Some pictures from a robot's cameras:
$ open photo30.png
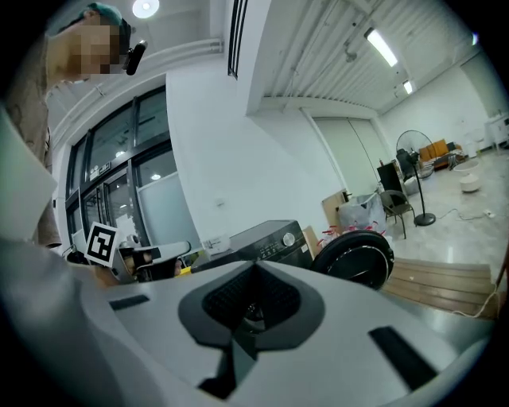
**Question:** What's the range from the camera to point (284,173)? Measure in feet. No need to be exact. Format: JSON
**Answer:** {"result_ft": 5}

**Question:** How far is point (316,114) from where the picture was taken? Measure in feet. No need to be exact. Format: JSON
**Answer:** {"result_ft": 7}

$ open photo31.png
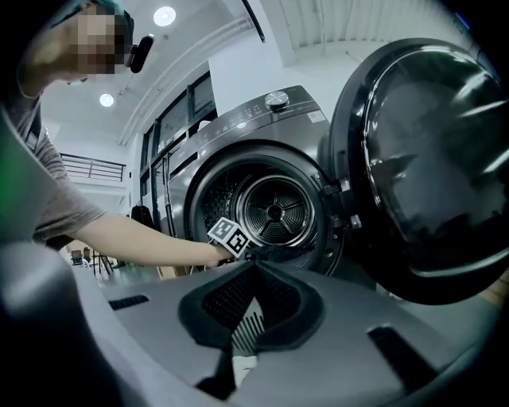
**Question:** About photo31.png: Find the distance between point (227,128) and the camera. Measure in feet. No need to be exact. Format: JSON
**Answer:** {"result_ft": 1}

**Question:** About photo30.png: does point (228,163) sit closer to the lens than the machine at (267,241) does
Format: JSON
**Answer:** {"result": false}

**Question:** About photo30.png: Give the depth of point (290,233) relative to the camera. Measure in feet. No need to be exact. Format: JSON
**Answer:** {"result_ft": 2}

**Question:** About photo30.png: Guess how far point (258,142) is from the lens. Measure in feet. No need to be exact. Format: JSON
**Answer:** {"result_ft": 5}

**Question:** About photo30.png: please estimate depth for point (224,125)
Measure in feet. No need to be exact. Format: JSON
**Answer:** {"result_ft": 5}

